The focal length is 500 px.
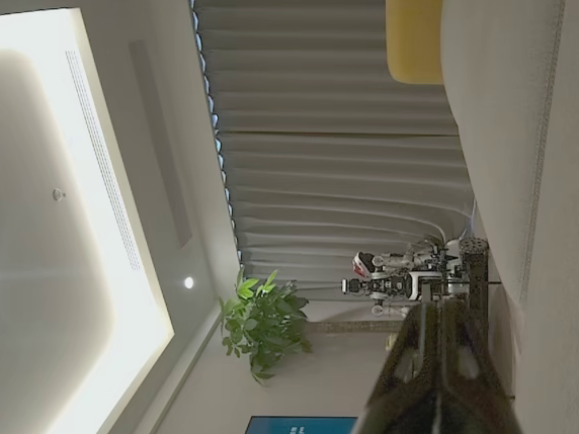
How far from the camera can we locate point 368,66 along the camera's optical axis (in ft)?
12.589

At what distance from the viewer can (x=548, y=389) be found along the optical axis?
1.344 ft

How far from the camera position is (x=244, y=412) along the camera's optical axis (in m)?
3.664

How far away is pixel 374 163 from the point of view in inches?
162.92

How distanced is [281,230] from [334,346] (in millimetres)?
1115

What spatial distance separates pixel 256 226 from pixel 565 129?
13.945 ft

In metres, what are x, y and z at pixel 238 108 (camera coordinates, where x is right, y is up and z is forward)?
(-0.366, 0.827, 4.161)

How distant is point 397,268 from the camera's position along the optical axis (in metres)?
3.300

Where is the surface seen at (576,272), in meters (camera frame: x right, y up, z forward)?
(0.204, -0.041, 0.327)

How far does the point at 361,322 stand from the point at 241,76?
6.888ft

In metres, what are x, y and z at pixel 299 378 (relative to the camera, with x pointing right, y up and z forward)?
(0.076, -1.214, 3.855)

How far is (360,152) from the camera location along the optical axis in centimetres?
412.6

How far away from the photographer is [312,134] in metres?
4.141

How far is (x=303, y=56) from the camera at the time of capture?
3.908 m

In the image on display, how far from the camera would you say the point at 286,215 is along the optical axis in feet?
14.773
